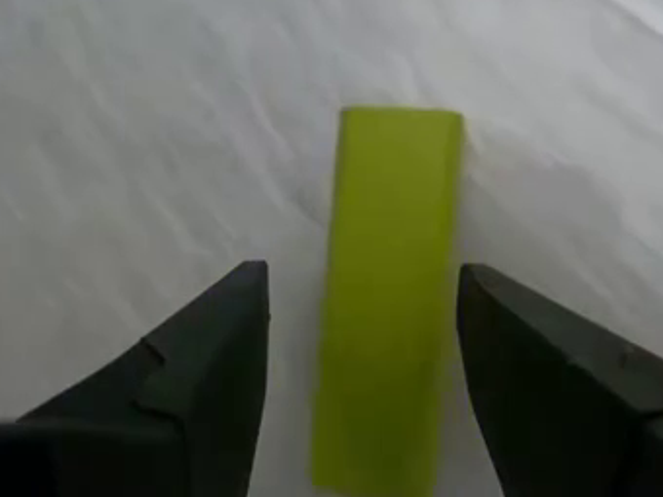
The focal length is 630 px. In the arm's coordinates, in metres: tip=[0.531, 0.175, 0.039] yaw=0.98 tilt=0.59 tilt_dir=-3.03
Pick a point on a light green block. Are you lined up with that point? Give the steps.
Light green block: pixel (385, 299)
Where the gripper would land: (398, 284)
Gap right in the picture ≈ -0.003 m
Gap up in the picture ≈ -0.003 m
Picture right, in the arm's axes = (cos(yaw), sin(yaw)) = (cos(0.98), sin(0.98)) = (0.557, 0.830)
Picture up, in the arm's axes = (-sin(yaw), cos(yaw)) = (-0.830, 0.557)
Move = gap right × picture right + gap up × picture up = -0.003 × (0.557, 0.830) + (-0.003) × (-0.830, 0.557) = (0.001, -0.004) m
New position = tip + move = (0.531, 0.175) + (0.001, -0.004) = (0.532, 0.171) m
Distance to move = √(0.001² + (-0.004)²) = 0.004 m
Lined up (within 0.02 m)? 0.004 < 0.02, so yes
